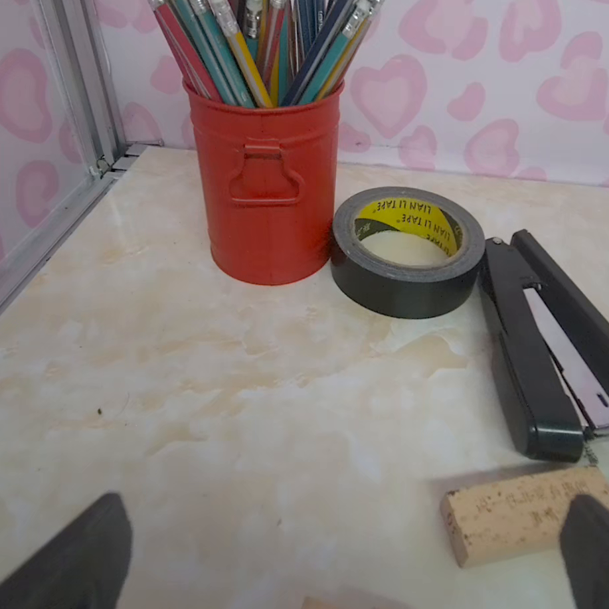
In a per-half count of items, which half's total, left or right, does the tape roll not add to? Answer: left
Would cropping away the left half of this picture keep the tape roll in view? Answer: yes
